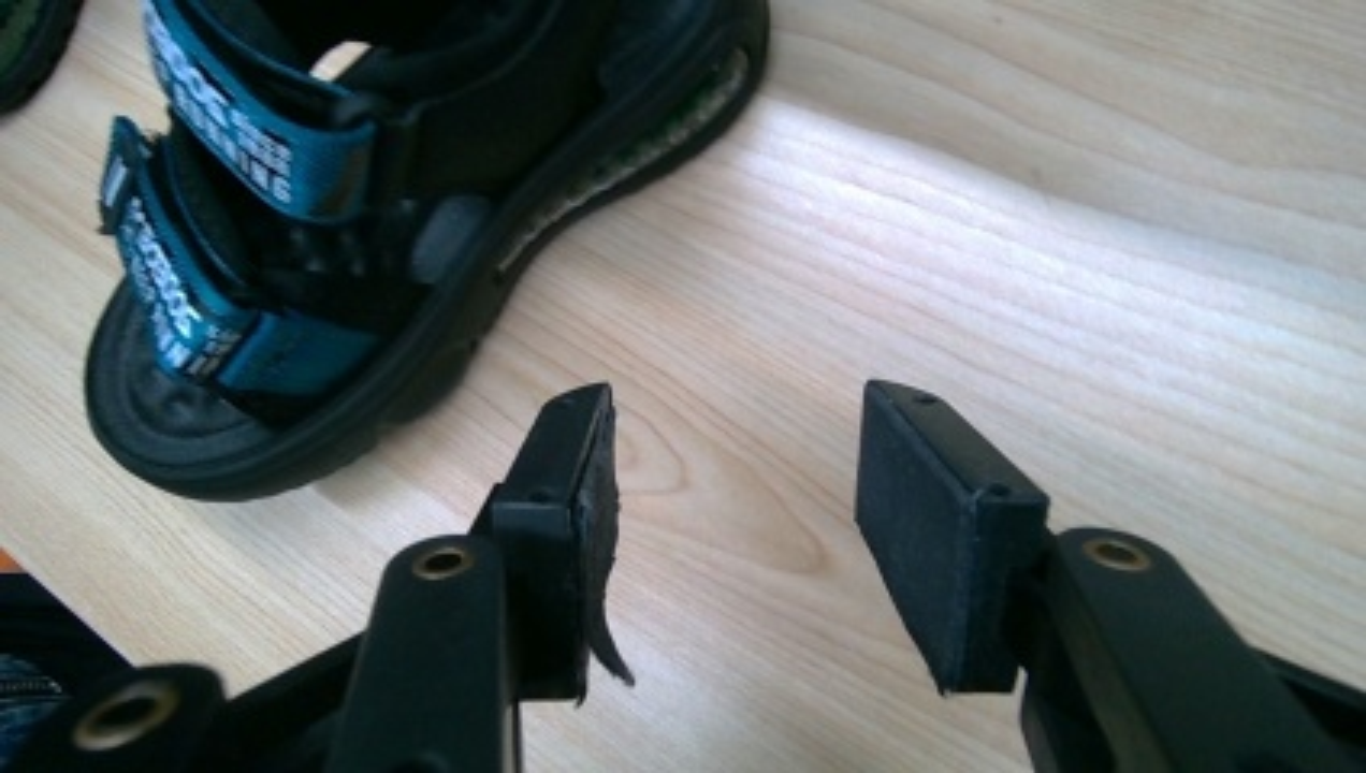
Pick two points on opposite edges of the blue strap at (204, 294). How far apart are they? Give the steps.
True size ≈ 6.0 cm
Opposite edges: (100, 203), (315, 392)
Apparent size = √((315 − 100)² + (392 − 203)²) = 286 px
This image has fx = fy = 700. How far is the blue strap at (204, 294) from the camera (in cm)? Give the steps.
Distance from the camera = focal length × true size / apparent size = 700 × 6.0 / 286 = 14.7 cm
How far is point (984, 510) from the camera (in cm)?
6.9
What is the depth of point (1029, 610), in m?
0.070
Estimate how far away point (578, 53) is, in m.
0.136
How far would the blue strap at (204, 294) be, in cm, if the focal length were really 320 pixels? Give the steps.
Distance from the camera = focal length × true size / apparent size = 320 × 6.0 / 286 = 6.7 cm
